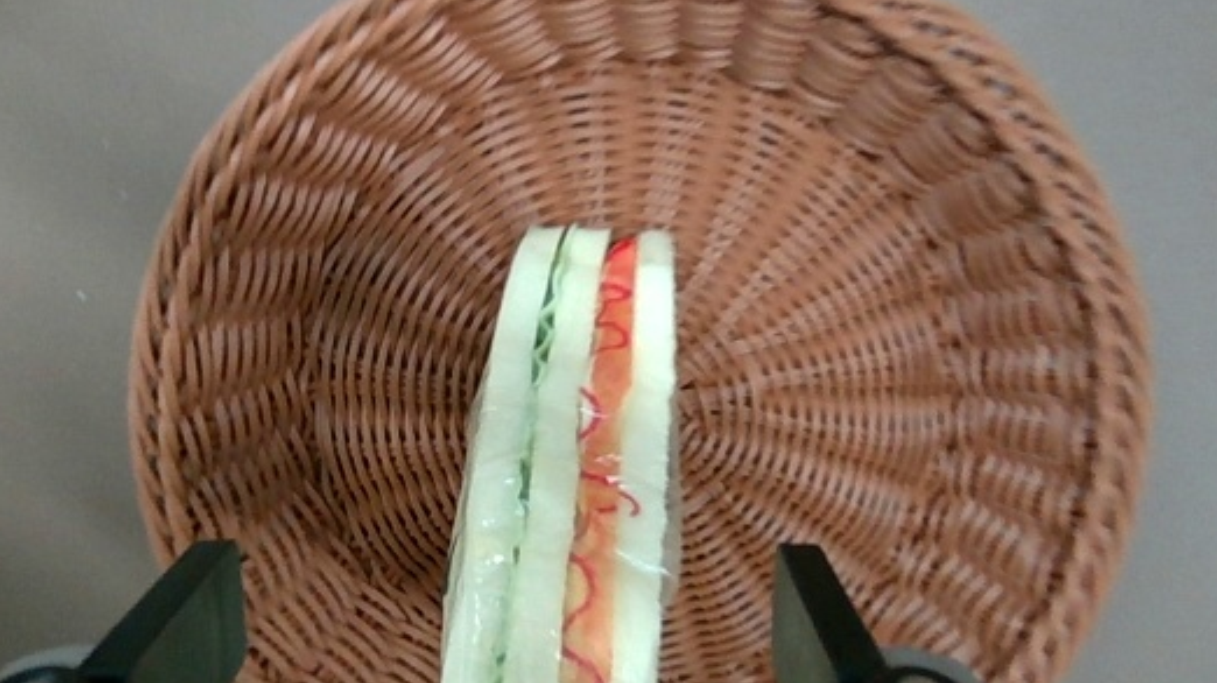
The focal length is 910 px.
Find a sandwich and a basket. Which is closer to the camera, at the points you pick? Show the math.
Sandwich: pixel (563, 500), depth ≈ 22.5 cm
Basket: pixel (882, 259), depth ≈ 29.2 cm
Comparison: 22.5 < 29.2
Closer: sandwich
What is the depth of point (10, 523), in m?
0.32
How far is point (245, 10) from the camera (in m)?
0.30
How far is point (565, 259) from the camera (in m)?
0.27
